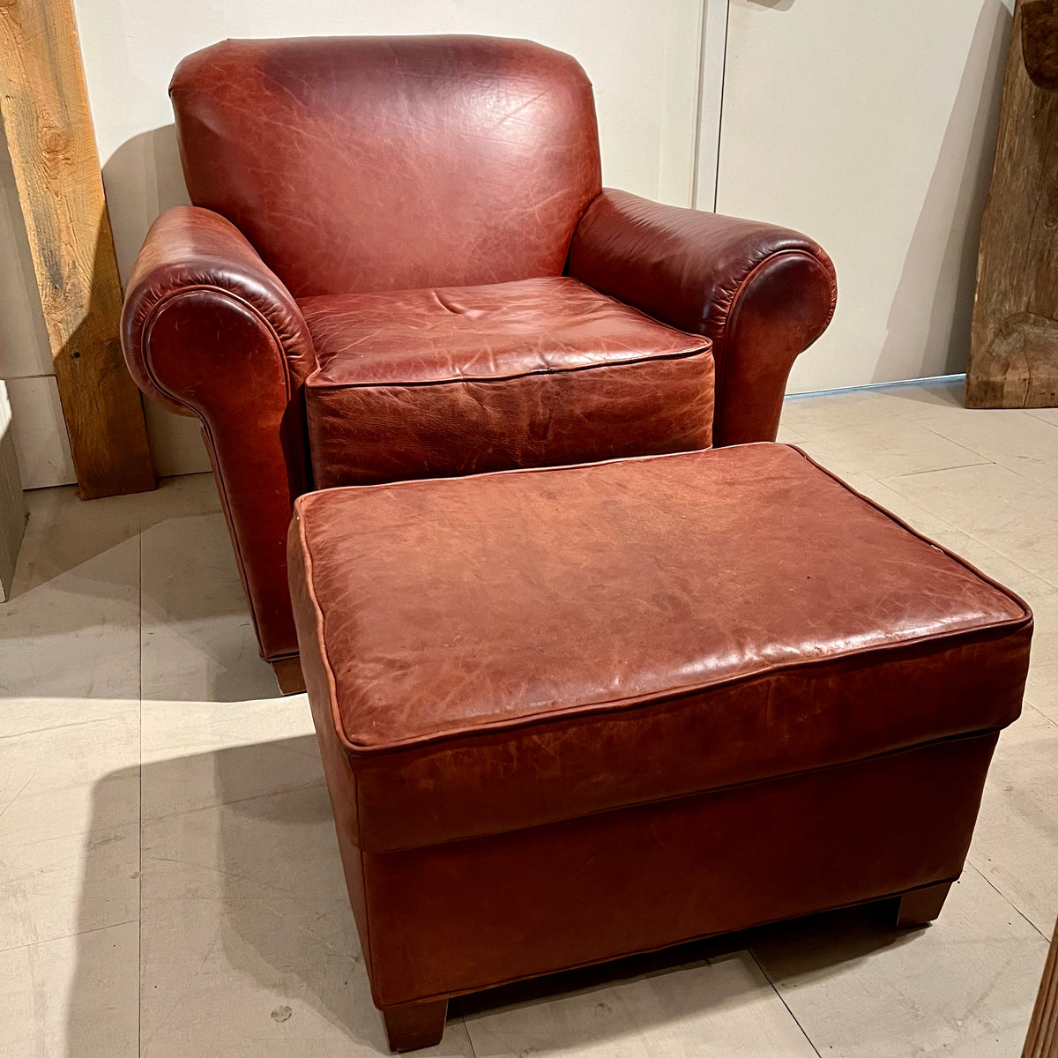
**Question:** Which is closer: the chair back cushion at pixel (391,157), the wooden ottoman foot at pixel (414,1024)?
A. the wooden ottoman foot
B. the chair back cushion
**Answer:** A

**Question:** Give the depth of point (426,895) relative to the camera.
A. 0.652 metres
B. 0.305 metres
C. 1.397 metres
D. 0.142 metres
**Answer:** C

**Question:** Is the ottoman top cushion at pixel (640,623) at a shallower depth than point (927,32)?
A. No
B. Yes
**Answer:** B

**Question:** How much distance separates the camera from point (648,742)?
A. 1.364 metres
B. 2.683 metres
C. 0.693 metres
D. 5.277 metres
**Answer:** A

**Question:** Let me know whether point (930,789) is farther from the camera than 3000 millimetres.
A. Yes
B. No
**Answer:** B

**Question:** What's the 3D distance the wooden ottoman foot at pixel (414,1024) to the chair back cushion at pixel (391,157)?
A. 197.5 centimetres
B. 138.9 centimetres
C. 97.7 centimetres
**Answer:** B

